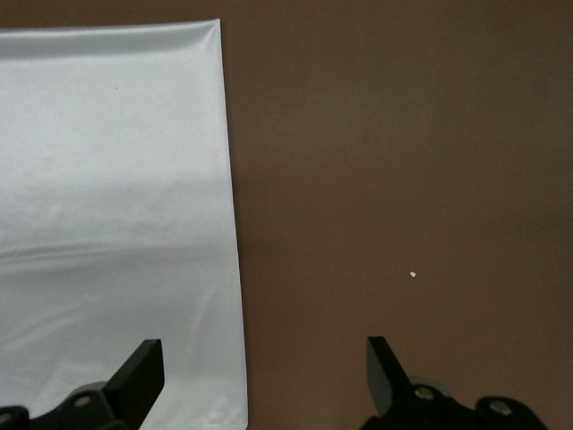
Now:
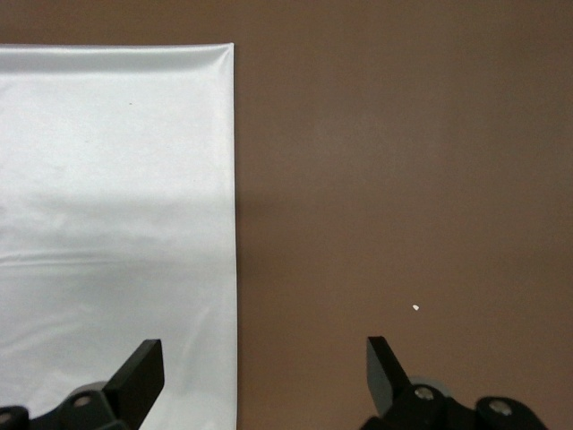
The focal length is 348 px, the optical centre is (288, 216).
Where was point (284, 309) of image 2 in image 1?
[286, 285]
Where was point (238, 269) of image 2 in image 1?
[239, 249]
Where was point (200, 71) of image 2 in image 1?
[187, 50]
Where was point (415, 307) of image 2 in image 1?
[413, 274]
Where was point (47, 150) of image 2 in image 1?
[34, 141]
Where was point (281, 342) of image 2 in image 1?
[286, 317]
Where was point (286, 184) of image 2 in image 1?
[282, 162]
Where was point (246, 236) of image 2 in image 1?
[245, 216]
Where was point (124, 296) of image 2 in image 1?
[128, 284]
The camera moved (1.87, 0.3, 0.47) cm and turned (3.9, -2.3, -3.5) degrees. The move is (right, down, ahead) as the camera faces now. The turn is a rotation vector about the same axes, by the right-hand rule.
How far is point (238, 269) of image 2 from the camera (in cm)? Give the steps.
Match in image 1: (239, 249)
Lens distortion: small
With the camera's turn undone = (239, 249) rotated by (-3.9, 2.3, 3.5) degrees = (250, 270)
Disparity in x = 250 - 238 = 12 px
Pixels from centre = 250 - 288 = -38 px
Depth = (focal length × move right - pixels from centre × move ahead) / disparity = (348 × 1.87 - (-38) × 0.47) / 12 = (650.76 - (-17.86)) / 12 = 668.62 / 12 = 55.7 cm
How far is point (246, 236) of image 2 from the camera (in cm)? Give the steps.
Match in image 1: (245, 216)
Lens distortion: small
With the camera's turn undone = (245, 216) rotated by (-3.9, 2.3, 3.5) degrees = (258, 237)
Disparity in x = 258 - 246 = 12 px
Pixels from centre = 258 - 288 = -30 px
Depth = (focal length × move right - pixels from centre × move ahead) / disparity = (348 × 1.87 - (-30) × 0.47) / 12 = (650.76 - (-14.1)) / 12 = 664.86 / 12 = 55.4 cm
